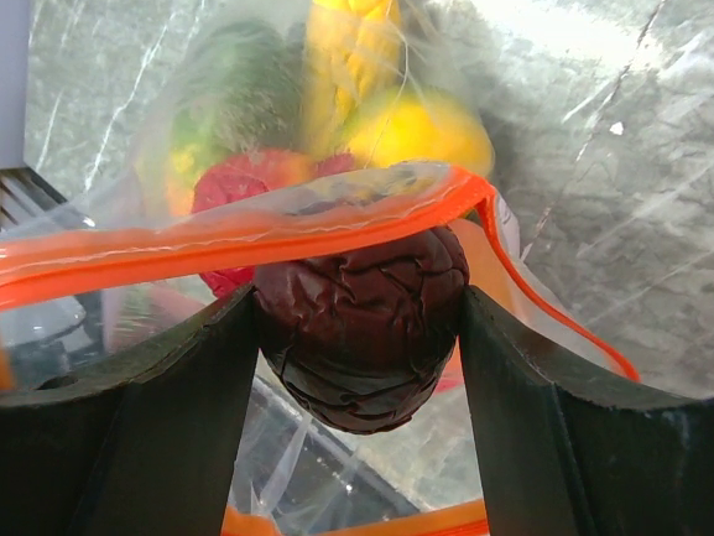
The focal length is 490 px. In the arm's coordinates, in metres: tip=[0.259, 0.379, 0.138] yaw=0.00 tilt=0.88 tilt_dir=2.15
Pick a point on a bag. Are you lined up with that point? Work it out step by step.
Bag: at (233, 188)
Spot straight below the gripper: (358, 296)
Offset right in the picture ≈ -0.062 m
Offset up in the picture ≈ 0.030 m
Picture right, in the arm's axes = (cos(yaw), sin(yaw)) = (cos(0.00), sin(0.00)) = (1.000, 0.000)
Picture up, in the arm's axes = (-sin(yaw), cos(yaw)) = (0.000, 1.000)
Move = offset right × picture right + offset up × picture up = -0.062 × (1.000, 0.000) + 0.030 × (0.000, 1.000) = (-0.062, 0.030) m
Goal = tip + move = (0.259, 0.379) + (-0.062, 0.030) = (0.197, 0.409) m
Distance to move = √((-0.062)² + 0.030²) = 0.069 m
Lined up (within 0.02 m)? 0.069 ≥ 0.02, so no
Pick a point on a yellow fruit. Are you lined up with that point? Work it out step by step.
Yellow fruit: at (354, 35)
Spot straight below the gripper: (358, 296)
Offset right in the picture ≈ -0.057 m
Offset up in the picture ≈ 0.096 m
Picture right, in the arm's axes = (cos(yaw), sin(yaw)) = (cos(0.00), sin(0.00)) = (1.000, 0.000)
Picture up, in the arm's axes = (-sin(yaw), cos(yaw)) = (0.000, 1.000)
Move = offset right × picture right + offset up × picture up = -0.057 × (1.000, 0.000) + 0.096 × (0.000, 1.000) = (-0.057, 0.096) m
Goal = tip + move = (0.259, 0.379) + (-0.057, 0.096) = (0.202, 0.475) m
Distance to move = √((-0.057)² + 0.096²) = 0.112 m
Lined up (within 0.02 m)? 0.112 ≥ 0.02, so no
